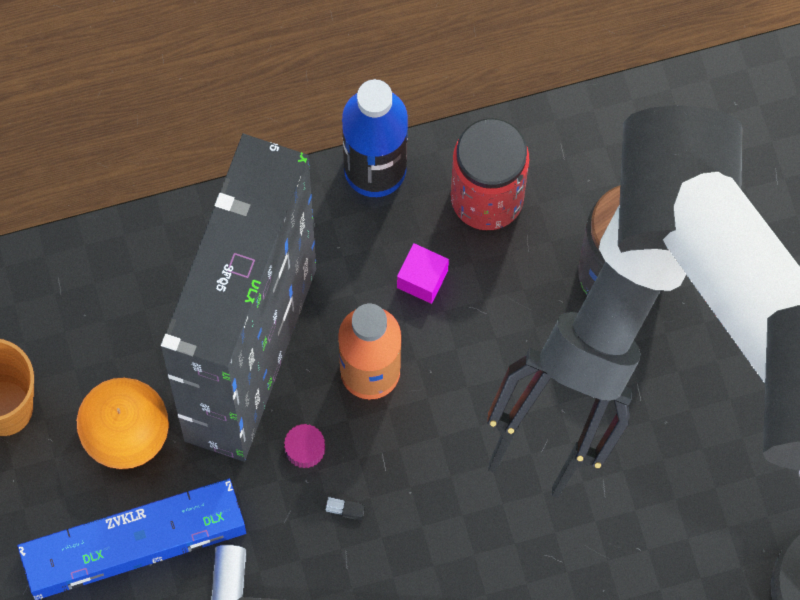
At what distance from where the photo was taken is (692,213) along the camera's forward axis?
7.232ft

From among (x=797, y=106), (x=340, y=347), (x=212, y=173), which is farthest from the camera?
(x=212, y=173)

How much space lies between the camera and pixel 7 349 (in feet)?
8.827

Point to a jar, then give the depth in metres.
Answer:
[489,174], 2.694 metres

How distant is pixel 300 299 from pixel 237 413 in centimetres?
19.7

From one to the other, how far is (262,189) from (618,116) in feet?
1.564

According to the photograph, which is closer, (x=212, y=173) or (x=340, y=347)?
(x=340, y=347)

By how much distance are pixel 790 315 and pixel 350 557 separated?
0.738m

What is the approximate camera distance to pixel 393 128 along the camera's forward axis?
2687mm

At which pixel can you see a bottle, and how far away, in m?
[369, 352], 2.647 m

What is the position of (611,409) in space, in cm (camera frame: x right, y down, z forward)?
(19.0, 9.8, 276.4)

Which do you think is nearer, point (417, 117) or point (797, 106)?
point (797, 106)

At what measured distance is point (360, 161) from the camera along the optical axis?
2.737m

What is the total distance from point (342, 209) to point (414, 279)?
0.353ft

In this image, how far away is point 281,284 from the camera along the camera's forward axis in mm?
2601

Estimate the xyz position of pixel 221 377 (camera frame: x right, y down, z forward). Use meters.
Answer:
(-0.144, 0.063, 2.488)

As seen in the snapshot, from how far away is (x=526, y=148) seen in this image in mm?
2703

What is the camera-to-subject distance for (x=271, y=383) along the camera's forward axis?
2751 millimetres

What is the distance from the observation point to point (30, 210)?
11.539ft
